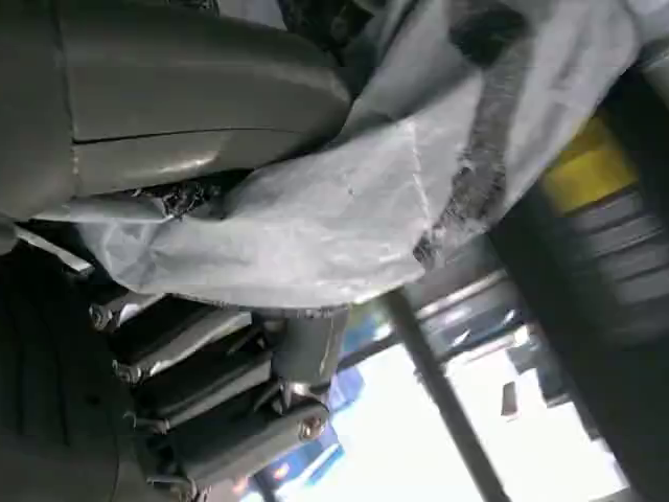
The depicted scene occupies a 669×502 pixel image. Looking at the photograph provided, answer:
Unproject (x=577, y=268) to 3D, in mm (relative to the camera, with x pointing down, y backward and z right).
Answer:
(11, -298, 153)

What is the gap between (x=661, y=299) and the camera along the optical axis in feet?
0.93

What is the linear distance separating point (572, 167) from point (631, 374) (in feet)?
0.43

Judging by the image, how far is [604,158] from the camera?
0.971 ft

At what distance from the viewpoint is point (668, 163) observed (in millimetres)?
285

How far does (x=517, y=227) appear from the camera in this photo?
31.1 cm

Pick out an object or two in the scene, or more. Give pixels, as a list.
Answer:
- bag (323, 220)

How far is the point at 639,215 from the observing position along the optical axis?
0.945 feet

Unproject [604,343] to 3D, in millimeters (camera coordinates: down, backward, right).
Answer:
(57, -291, 166)

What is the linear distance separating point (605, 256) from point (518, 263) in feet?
0.16

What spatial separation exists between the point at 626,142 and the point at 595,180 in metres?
0.03

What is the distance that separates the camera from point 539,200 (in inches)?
12.10

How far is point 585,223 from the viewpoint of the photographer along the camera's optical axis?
0.30 meters

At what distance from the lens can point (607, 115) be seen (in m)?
0.30
